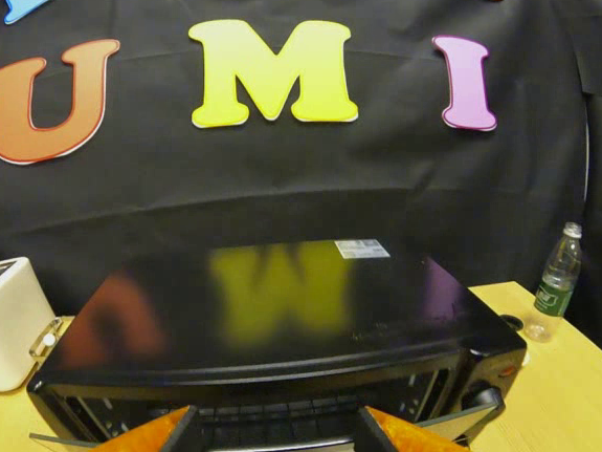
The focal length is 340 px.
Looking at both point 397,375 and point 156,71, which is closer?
point 397,375

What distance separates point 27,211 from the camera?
0.527 meters

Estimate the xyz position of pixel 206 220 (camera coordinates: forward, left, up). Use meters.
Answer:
(0.629, 0.181, 0.015)

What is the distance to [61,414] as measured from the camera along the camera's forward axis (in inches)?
5.54

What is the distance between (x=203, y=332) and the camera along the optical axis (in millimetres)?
189

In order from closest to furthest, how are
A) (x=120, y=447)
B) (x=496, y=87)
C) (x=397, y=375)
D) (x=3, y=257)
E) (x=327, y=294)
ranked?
(x=120, y=447)
(x=397, y=375)
(x=327, y=294)
(x=3, y=257)
(x=496, y=87)

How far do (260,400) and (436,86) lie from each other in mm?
747

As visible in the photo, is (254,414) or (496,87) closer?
(254,414)

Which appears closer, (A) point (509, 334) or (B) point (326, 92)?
(A) point (509, 334)

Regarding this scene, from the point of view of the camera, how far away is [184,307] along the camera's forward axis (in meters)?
0.223

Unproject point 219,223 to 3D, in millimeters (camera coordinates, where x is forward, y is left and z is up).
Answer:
(635, 157, 8)

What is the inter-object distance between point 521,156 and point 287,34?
62.2 cm

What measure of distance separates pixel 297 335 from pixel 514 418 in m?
0.315

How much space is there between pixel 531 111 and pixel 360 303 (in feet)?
2.710

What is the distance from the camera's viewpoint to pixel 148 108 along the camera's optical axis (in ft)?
1.881

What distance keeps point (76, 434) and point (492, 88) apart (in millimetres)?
958

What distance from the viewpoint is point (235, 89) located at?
0.602 meters

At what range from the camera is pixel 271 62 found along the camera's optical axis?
0.605m

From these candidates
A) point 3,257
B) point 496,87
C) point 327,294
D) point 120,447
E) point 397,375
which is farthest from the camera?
point 496,87

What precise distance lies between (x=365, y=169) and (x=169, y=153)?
0.385 m

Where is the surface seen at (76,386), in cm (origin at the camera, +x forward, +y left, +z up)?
(13.6, 12.7, -9.5)

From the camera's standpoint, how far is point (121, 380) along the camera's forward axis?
0.143 metres

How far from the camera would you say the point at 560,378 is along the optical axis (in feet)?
1.037
